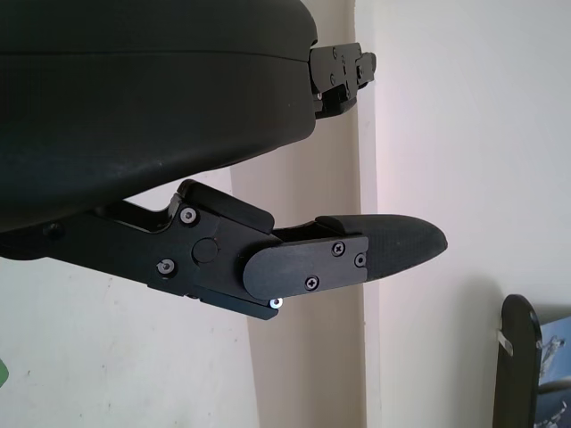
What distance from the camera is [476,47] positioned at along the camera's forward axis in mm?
410

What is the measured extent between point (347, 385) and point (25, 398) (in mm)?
436

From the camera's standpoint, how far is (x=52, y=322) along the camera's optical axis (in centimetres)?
22.3

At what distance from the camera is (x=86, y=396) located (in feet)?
0.806

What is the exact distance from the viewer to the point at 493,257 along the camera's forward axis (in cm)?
45.4

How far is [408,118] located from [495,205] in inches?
6.22

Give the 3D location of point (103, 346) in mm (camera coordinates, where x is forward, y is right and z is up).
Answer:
(263, -138, -103)

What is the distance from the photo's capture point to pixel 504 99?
0.416m

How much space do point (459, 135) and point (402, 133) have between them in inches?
2.69

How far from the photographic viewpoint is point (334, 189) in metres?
0.461

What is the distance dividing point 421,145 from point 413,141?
0.012 m

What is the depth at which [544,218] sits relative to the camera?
43.8 centimetres

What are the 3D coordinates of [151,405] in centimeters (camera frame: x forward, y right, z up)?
(31.3, -12.1, -17.6)

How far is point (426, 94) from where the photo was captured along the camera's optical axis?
42.4 cm

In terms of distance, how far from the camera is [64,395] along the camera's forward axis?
9.02 inches

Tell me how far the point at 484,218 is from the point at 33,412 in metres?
0.483

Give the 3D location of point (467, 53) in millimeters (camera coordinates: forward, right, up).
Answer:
(411, 215, 187)

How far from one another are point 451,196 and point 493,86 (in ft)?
0.458
